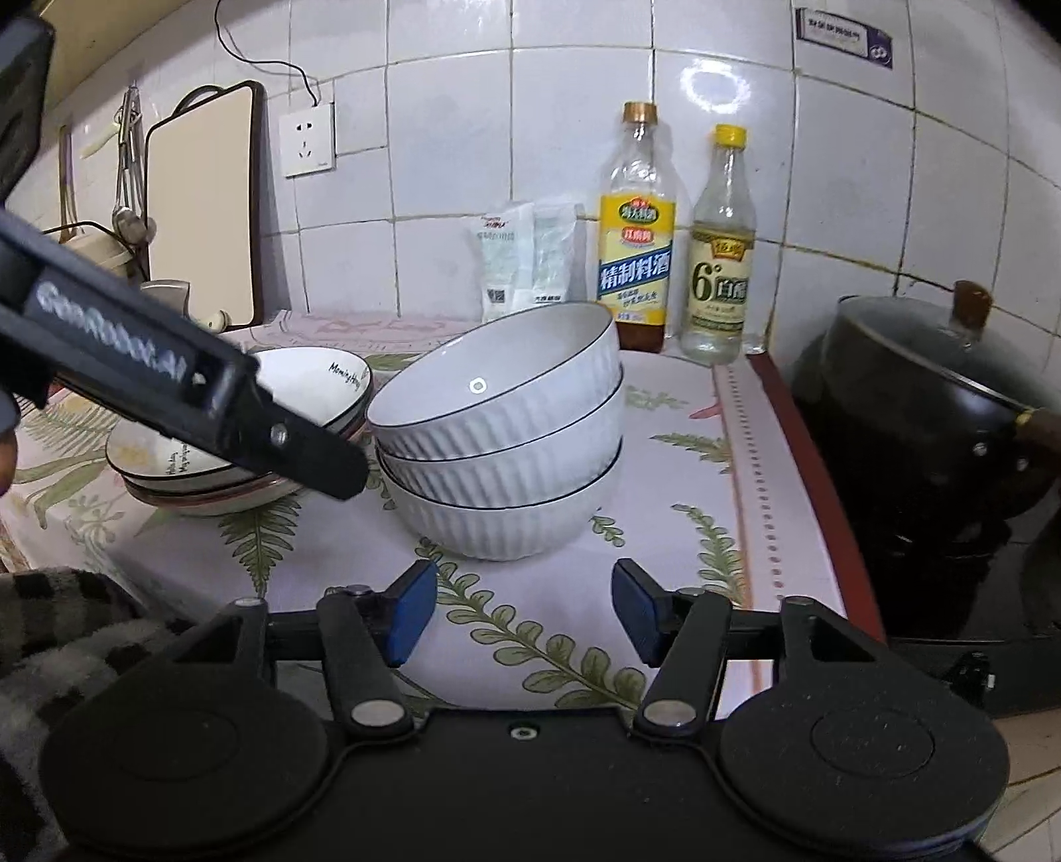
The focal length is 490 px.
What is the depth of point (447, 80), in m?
0.43
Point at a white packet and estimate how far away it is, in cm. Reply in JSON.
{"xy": [502, 235], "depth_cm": 49.3}
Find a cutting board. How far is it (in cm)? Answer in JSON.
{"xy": [204, 154], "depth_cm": 50.0}
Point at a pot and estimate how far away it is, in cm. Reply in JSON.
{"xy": [941, 426], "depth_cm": 24.1}
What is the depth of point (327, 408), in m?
0.35
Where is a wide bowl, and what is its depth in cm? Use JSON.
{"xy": [550, 348], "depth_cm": 25.0}
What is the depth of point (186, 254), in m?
0.58
